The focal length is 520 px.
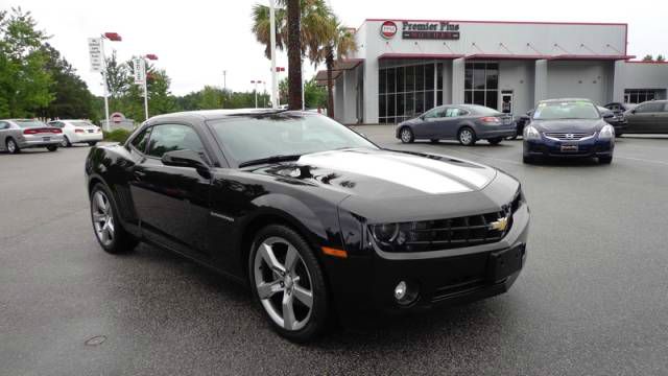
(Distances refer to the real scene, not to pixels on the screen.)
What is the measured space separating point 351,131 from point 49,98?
1648 inches

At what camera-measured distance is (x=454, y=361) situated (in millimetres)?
2773

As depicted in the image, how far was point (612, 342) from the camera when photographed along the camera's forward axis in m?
2.95

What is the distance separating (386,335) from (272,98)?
17.7m

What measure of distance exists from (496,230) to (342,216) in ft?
2.90

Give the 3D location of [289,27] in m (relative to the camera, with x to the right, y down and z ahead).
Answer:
(-1.30, -4.71, 15.17)

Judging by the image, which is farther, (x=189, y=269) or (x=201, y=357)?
(x=189, y=269)

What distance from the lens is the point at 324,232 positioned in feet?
8.86

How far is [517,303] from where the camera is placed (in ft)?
11.6

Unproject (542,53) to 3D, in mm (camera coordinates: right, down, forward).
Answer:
(16313, -10508, 40438)

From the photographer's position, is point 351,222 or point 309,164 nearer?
point 351,222

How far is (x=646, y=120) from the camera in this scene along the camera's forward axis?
20000mm

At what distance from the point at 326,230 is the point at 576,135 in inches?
393

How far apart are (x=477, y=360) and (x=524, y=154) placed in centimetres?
1014

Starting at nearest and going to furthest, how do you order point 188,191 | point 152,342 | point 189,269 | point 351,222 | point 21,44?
point 351,222
point 152,342
point 188,191
point 189,269
point 21,44

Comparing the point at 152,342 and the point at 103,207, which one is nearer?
the point at 152,342

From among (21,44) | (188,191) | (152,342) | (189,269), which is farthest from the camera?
(21,44)

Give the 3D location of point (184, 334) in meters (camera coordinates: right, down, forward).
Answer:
(-0.93, 0.92, 3.22)

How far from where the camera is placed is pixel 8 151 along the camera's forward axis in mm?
23453

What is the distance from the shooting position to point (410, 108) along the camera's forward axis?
4100 centimetres

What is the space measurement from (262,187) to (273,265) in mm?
479

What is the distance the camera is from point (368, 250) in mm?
2602

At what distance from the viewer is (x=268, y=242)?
312cm
